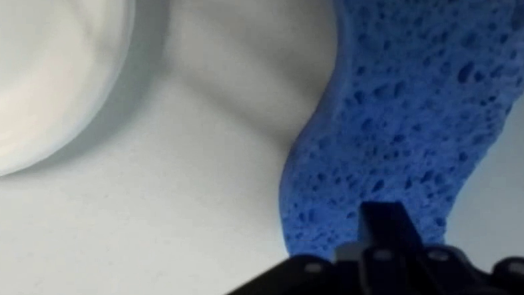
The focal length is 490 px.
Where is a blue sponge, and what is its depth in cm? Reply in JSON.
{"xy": [437, 40], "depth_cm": 15.5}
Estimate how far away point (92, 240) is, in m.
0.209
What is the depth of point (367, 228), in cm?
15.0
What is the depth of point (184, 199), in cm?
20.3
